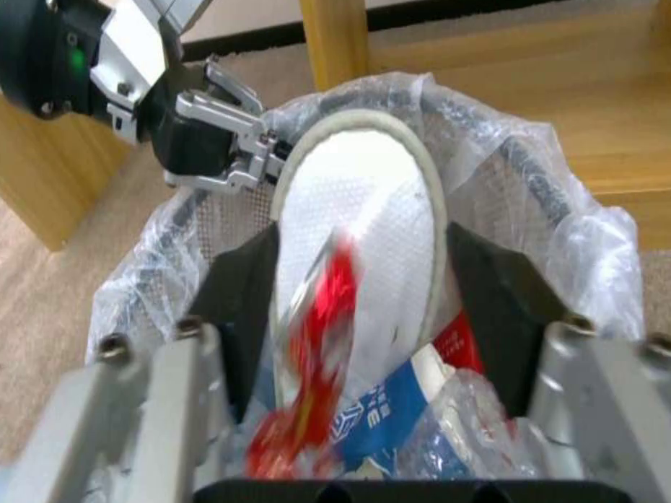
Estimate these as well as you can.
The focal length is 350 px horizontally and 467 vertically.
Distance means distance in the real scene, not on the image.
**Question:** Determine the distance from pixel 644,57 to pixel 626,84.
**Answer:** 7.4 centimetres

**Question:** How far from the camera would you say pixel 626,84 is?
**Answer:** 57.2 centimetres

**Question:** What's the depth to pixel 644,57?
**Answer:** 59.8 centimetres

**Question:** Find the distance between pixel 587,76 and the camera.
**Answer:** 60.3 centimetres

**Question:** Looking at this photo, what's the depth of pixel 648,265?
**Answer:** 50.6 centimetres

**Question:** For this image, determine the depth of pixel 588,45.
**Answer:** 64.7 centimetres

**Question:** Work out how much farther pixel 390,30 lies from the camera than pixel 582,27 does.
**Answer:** 39.5 centimetres

